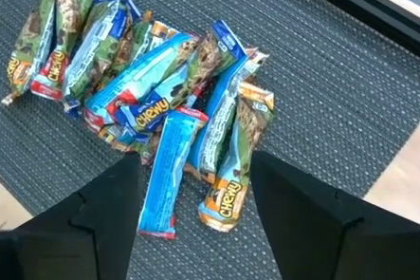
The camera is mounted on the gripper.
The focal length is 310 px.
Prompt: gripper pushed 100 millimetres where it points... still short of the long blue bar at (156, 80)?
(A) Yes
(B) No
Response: A

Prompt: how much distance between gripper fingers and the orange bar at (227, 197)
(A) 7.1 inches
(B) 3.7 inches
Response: A

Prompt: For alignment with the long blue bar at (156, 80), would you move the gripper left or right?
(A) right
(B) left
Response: B

